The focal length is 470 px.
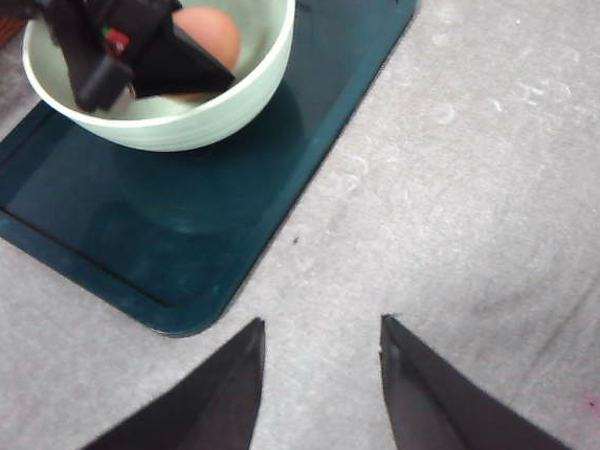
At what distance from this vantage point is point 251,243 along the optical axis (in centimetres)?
24.5

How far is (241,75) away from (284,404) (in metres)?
0.179

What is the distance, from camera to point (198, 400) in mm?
84

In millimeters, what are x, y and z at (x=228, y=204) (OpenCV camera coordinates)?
(-38, -11, 257)

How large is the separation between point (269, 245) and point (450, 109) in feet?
0.442

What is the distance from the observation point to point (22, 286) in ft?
0.816

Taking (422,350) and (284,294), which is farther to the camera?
(284,294)

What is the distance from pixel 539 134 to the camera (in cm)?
26.7

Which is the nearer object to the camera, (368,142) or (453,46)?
(368,142)

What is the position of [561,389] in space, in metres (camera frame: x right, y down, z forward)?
(0.120, 0.076, 0.215)

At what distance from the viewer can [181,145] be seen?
227 mm

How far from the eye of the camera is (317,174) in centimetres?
26.5

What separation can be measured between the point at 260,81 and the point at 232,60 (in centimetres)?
4.9

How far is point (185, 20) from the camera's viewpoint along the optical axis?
238 millimetres

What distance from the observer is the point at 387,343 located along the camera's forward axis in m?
0.108

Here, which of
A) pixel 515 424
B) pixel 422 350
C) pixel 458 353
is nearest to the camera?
pixel 515 424

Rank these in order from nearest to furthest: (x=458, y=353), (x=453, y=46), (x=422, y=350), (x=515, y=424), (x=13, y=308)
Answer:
1. (x=515, y=424)
2. (x=422, y=350)
3. (x=458, y=353)
4. (x=13, y=308)
5. (x=453, y=46)

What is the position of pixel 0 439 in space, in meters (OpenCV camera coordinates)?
(-0.135, 0.097, 0.221)

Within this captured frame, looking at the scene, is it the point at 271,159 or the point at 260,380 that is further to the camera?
the point at 271,159

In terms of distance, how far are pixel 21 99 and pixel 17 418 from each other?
183 mm

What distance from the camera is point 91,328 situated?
0.239m

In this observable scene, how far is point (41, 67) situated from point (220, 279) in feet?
0.426

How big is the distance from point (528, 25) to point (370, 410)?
0.255m
